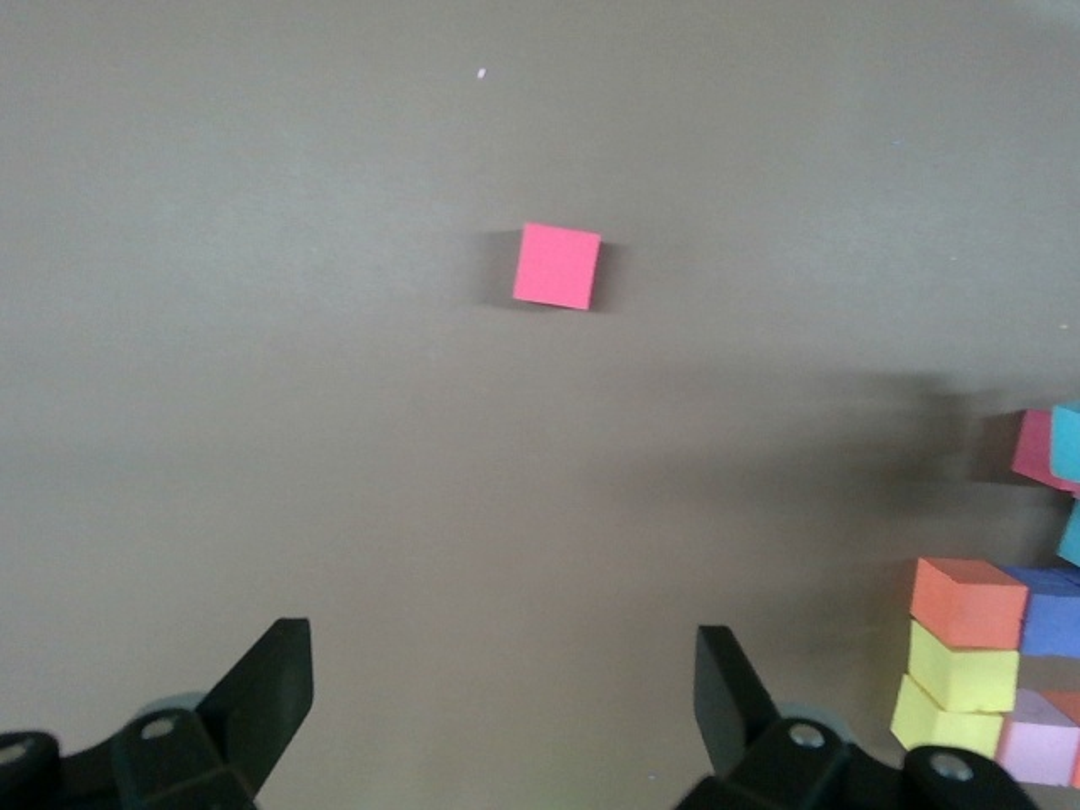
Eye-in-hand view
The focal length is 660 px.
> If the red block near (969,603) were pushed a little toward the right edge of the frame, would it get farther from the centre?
yes
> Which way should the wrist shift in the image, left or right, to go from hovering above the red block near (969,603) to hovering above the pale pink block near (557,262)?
left
